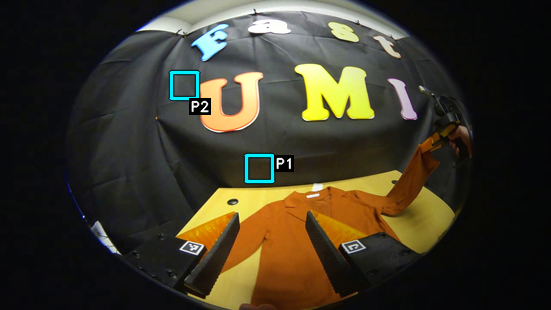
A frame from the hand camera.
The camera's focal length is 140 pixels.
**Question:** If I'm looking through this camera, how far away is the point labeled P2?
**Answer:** 19.2in

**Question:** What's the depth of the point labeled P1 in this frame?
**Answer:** 24.0in

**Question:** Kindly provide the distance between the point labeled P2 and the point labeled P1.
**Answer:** 24.5in

